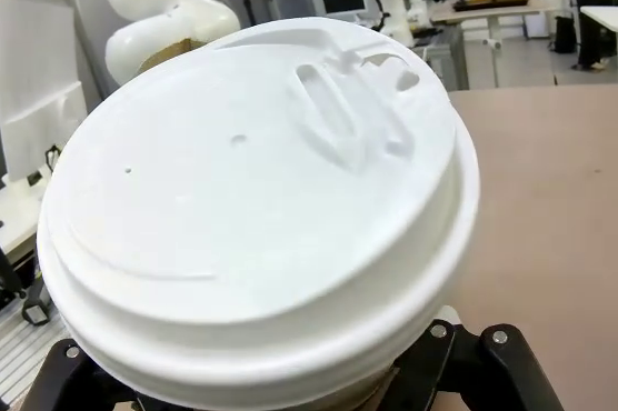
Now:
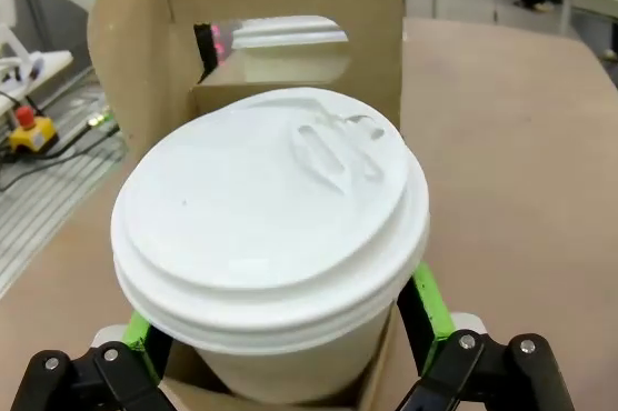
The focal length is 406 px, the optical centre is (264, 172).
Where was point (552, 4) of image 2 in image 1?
[608, 58]
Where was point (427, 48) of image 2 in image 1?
[488, 116]
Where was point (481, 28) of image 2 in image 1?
[540, 89]
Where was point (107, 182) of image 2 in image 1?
hidden
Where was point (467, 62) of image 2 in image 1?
[529, 124]
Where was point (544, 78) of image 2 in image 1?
[606, 126]
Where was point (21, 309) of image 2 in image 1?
hidden
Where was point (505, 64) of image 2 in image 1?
[566, 120]
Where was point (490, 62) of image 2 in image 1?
[552, 121]
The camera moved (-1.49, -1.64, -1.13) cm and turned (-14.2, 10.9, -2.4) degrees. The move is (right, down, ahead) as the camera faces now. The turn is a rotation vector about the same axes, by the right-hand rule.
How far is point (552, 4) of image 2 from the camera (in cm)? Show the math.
Same point in image 1: (608, 58)
Lens distortion: too large to triangulate
Depth ~ 292.0 cm
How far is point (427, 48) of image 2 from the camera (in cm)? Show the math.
Same point in image 1: (488, 116)
Lens distortion: too large to triangulate
Depth ~ 55.3 cm
